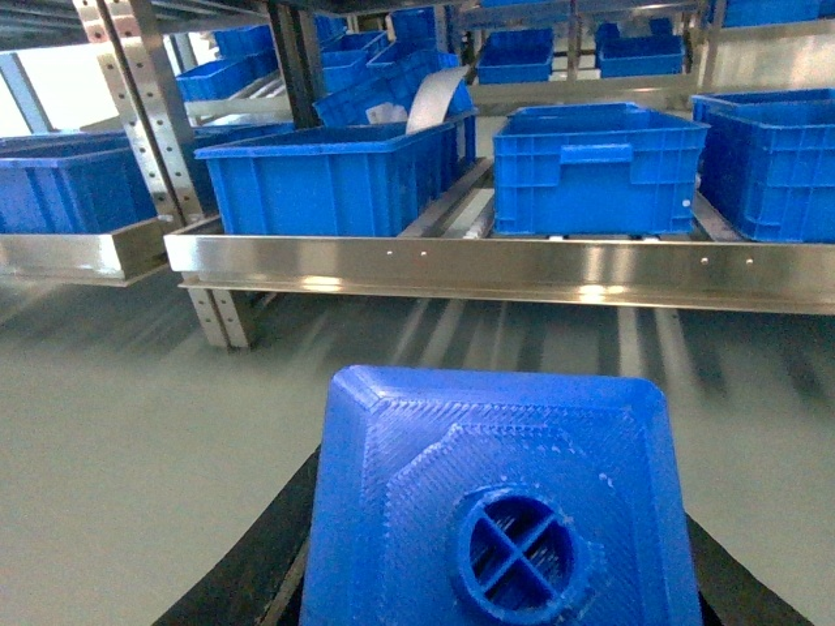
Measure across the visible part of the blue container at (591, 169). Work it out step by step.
Real size ≈ 30.3 cm
Opposite edges: (495, 169), (696, 169)
Size in pixels = 696 − 495 = 201 px
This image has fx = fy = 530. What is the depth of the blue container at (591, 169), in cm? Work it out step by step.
Distance = focal length × real size / size in pixels = 530 × 30.3 / 201 = 79.9 cm
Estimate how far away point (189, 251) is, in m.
0.990
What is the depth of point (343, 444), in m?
0.067
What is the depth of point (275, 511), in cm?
7.1
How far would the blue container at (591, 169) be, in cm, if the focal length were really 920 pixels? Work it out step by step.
Distance = focal length × real size / size in pixels = 920 × 30.3 / 201 = 138.7 cm
